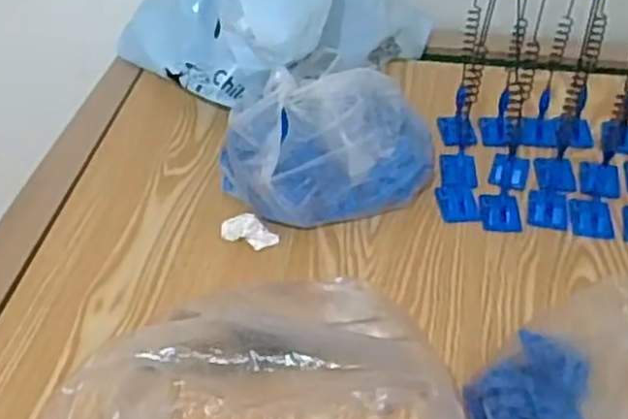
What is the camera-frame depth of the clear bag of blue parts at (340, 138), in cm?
69.0
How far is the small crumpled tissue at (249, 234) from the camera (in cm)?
66.9
